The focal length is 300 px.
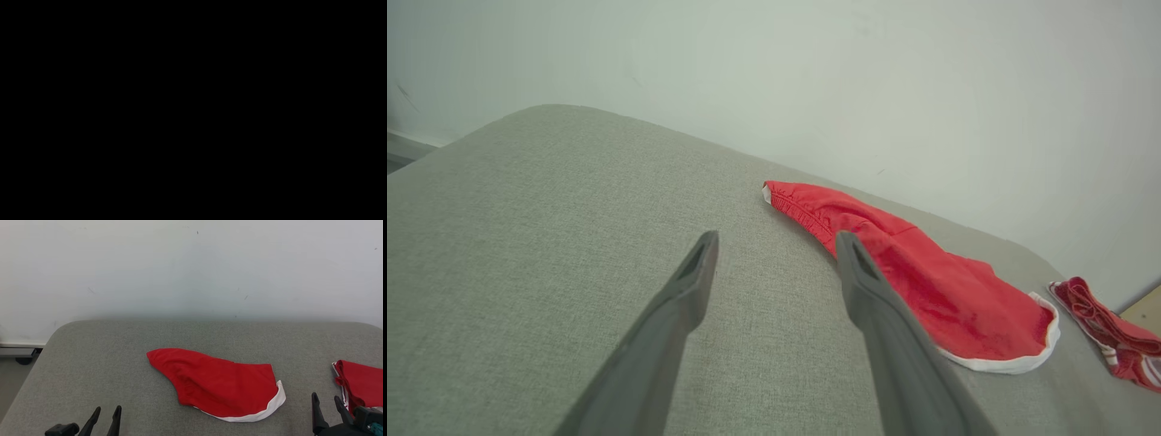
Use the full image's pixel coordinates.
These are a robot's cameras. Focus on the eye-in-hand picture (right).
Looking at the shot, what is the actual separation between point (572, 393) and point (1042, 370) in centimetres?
43.3

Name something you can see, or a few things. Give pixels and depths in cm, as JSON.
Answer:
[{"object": "garment", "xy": [930, 286], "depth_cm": 27.3}]

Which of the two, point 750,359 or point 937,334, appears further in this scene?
point 937,334

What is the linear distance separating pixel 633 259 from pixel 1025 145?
0.846 metres

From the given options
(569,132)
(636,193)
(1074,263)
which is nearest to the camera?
(636,193)

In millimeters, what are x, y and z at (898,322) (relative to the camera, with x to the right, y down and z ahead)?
(29, 26, 68)

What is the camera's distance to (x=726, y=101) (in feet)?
1.937

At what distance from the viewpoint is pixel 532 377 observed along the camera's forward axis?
157 mm

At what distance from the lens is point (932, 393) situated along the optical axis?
0.053 meters

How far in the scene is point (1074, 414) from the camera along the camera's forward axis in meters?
0.271

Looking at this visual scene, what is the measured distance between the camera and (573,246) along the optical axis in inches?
8.74

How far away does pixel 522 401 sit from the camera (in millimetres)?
149

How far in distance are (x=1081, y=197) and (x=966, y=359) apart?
84.0 cm

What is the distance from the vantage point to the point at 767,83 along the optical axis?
0.575m

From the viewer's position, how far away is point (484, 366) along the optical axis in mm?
153

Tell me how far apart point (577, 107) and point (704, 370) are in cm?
43.2

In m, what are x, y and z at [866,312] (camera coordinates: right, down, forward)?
(0.025, 0.027, 0.077)

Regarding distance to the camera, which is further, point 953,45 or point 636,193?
point 953,45
